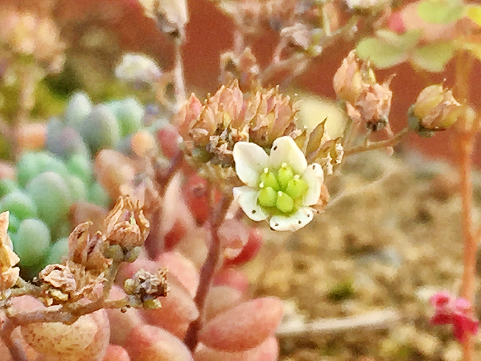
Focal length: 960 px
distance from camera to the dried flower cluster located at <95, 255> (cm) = 9.0
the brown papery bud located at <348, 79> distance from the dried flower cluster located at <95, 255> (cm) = 3.3
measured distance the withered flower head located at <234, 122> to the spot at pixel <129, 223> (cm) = 1.6
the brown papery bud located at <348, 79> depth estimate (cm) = 10.3
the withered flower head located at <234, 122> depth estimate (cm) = 9.6
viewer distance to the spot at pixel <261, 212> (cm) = 9.3
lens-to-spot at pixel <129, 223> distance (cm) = 8.8
